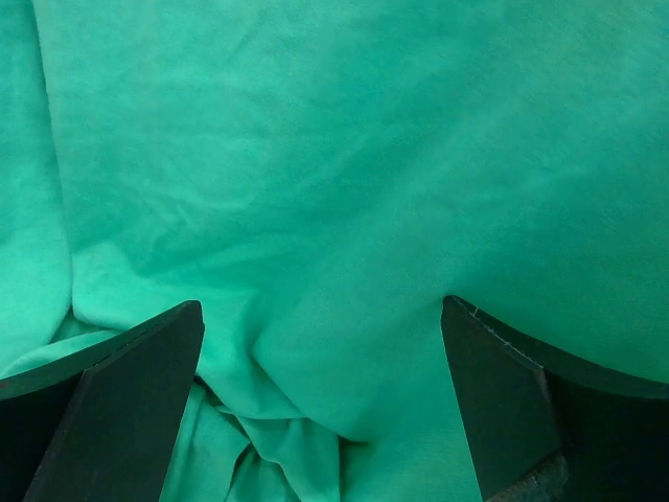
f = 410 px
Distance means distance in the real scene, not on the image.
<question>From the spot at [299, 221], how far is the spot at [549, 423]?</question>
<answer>11.4 centimetres.</answer>
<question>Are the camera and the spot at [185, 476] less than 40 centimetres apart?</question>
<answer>Yes.</answer>
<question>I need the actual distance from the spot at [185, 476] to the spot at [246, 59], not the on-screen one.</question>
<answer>18.2 centimetres.</answer>
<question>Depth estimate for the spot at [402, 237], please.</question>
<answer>14.1 centimetres.</answer>
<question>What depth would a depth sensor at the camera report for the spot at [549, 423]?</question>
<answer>7.4 centimetres.</answer>
